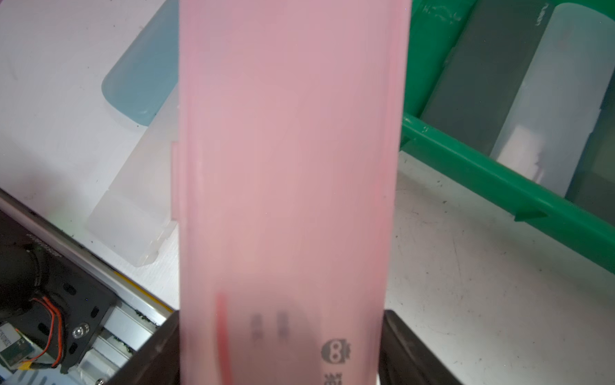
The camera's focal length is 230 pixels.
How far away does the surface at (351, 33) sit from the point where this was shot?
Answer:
roughly 8.2 cm
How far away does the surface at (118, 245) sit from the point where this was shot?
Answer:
roughly 20.9 cm
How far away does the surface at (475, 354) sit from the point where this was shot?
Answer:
roughly 23.1 cm
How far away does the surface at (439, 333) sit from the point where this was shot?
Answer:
roughly 23.2 cm
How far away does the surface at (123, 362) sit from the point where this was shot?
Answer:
roughly 21.4 cm
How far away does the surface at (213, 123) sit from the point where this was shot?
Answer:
roughly 7.6 cm
